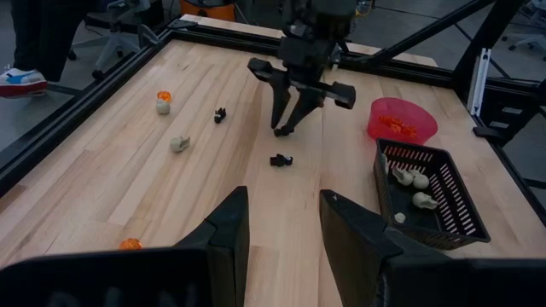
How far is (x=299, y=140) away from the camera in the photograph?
47.0 centimetres

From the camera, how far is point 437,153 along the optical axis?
0.411m

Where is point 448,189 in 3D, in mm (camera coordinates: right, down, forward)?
(244, 48, 386)

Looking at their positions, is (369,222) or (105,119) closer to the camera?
(369,222)

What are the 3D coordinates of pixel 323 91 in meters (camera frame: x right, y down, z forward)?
(0.072, -0.096, 0.412)

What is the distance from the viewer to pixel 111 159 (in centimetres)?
38.8

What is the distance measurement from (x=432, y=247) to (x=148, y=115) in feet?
1.544

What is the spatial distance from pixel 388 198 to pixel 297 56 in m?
0.226

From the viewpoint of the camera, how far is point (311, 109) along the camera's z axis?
444mm

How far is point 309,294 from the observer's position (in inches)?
11.43

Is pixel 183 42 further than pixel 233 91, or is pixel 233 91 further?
pixel 183 42

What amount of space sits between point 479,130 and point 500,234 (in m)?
0.263

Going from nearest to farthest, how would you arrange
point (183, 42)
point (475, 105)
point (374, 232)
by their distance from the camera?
point (374, 232) < point (475, 105) < point (183, 42)

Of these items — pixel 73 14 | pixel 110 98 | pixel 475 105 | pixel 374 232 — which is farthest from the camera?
pixel 73 14

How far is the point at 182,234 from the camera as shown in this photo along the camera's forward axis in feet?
1.050

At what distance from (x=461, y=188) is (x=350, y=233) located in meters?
0.368

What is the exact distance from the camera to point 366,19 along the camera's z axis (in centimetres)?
337.3

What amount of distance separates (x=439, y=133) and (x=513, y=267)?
0.584 meters

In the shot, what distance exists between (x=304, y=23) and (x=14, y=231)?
41.9 cm

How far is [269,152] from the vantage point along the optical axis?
439 mm

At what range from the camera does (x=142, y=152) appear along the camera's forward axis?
1.328 feet

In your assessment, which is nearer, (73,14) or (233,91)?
(233,91)

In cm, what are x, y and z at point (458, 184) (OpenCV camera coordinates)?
(25.0, 3.9, 37.4)
